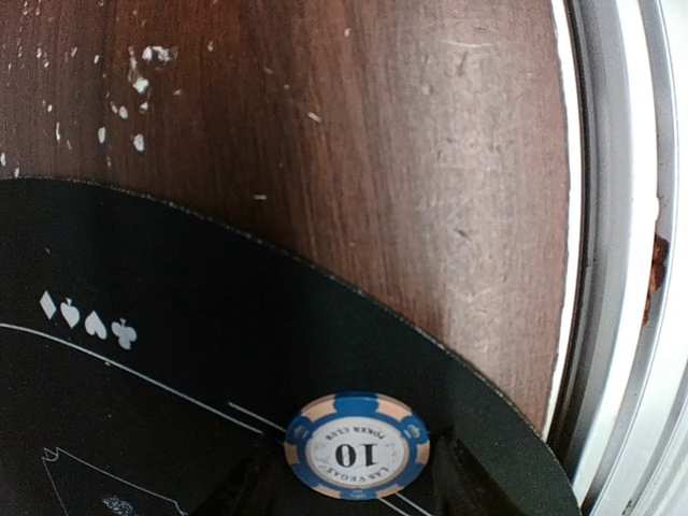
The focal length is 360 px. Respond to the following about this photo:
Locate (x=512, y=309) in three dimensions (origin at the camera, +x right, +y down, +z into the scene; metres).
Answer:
(0.039, 0.010, 0.083)

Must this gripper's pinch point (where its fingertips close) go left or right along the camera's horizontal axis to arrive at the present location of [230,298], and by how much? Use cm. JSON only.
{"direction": "left", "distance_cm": 3.0}

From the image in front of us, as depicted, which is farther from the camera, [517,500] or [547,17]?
[517,500]

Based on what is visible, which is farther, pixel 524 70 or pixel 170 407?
pixel 170 407

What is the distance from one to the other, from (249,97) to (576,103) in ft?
0.25

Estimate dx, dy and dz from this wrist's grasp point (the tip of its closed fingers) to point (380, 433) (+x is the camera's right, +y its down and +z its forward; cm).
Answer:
(0.6, -0.9, -0.5)

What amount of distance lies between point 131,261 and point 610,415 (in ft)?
0.49

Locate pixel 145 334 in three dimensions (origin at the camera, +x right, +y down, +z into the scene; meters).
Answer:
(-0.056, 0.018, 0.085)

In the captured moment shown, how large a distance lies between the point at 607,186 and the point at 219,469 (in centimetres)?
13.8

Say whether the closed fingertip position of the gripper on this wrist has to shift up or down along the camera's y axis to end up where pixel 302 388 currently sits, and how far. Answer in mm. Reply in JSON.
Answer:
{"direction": "up", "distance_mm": 22}

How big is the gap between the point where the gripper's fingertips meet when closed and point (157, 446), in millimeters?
65

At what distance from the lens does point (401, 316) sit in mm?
83

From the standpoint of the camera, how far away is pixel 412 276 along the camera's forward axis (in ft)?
0.27

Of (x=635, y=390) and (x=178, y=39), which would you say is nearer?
(x=178, y=39)

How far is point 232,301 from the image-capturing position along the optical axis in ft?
0.27

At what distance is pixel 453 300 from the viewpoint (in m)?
0.08

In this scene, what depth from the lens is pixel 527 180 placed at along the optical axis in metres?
0.07

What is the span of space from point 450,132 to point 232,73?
5.1cm

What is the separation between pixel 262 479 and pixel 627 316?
106mm

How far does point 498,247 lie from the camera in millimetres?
79

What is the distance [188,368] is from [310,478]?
4.7 centimetres

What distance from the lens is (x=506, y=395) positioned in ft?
0.29

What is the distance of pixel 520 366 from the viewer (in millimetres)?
87

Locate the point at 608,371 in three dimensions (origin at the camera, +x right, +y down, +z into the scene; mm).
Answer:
(76, 31, 87)

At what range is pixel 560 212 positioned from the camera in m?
0.08
